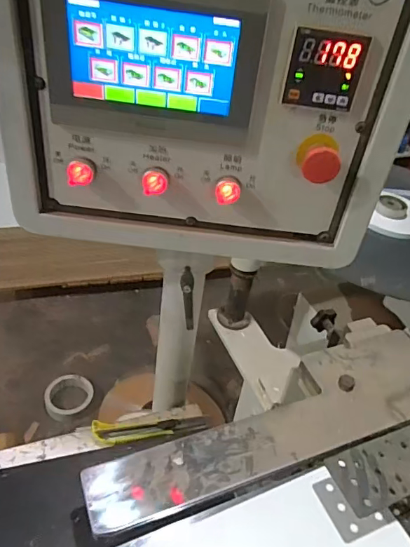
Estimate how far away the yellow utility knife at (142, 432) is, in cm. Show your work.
Edges: (91, 432), (207, 427)
True span parallel to the image plane ≈ 19.3 cm
Apparent span = √((207 - 91)² + (432 - 427)²) = 116 px
Focal length ≈ 460 px
Depth = focal length × true span / apparent span = 460 × 19.3 / 116 = 76.5 cm
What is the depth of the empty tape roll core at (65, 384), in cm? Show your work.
Edges: (43, 396), (94, 396)
True span parallel to the image plane ≈ 19.9 cm
Apparent span = 94 - 43 = 51 px
Depth = focal length × true span / apparent span = 460 × 19.9 / 51 = 179.5 cm
